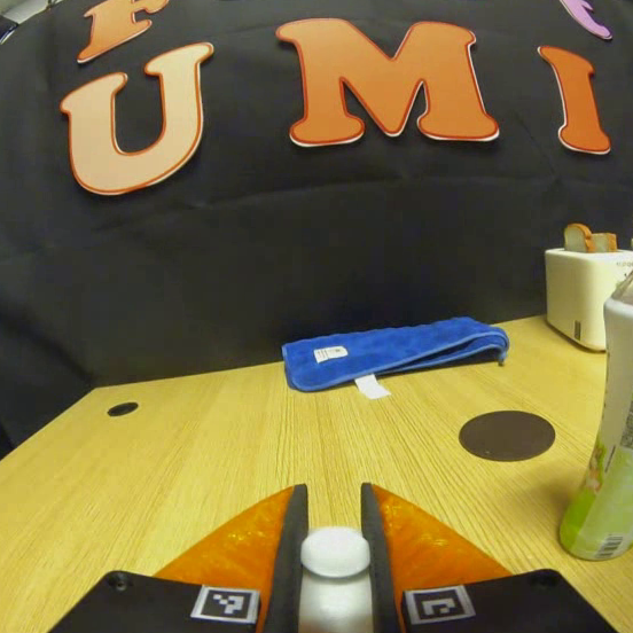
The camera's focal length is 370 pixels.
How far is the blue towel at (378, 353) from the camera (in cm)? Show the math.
Physical size ≈ 34.7 cm
Edge pixels: (286, 368), (505, 334)
Size in the image = √((505 − 286)² + (368 − 334)²) = 222 px
Depth = focal length × physical size / size in the image = 370 × 34.7 / 222 = 57.8 cm
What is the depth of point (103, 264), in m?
0.559
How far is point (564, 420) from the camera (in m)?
0.314
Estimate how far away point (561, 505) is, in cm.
20.6
